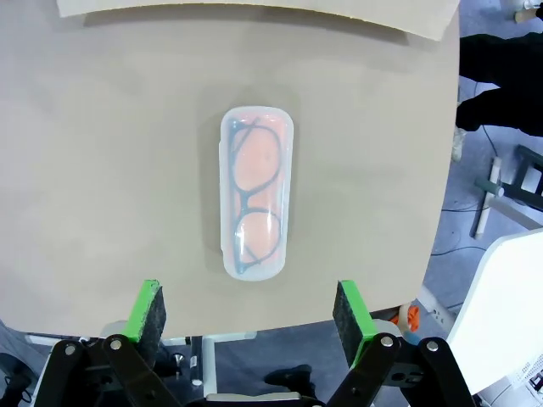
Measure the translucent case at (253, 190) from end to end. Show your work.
True span ≈ 15.9 cm
Edges: (248, 280), (258, 106)
Span in the image = √((258 - 248)² + (280 - 106)²) = 174 px
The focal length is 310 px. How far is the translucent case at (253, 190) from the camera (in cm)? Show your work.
Depth = focal length · true span / span in the image = 310 · 15.9 / 174 = 28.3 cm
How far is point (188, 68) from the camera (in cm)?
23.5
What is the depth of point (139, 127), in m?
0.25
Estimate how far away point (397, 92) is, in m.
0.28
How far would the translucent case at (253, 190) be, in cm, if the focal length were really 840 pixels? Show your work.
Depth = focal length · true span / span in the image = 840 · 15.9 / 174 = 76.8 cm
